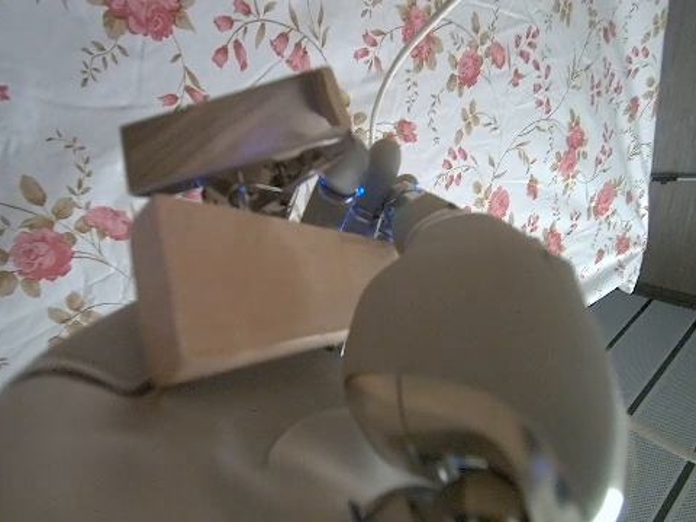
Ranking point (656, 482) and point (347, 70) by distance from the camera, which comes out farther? point (656, 482)
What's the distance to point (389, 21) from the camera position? 17.1 inches
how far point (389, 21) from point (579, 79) 18.6 inches
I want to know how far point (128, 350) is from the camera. 2.2 inches
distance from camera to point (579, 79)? 26.6 inches
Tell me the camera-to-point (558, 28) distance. 24.3 inches
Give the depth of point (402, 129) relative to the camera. 19.0 inches
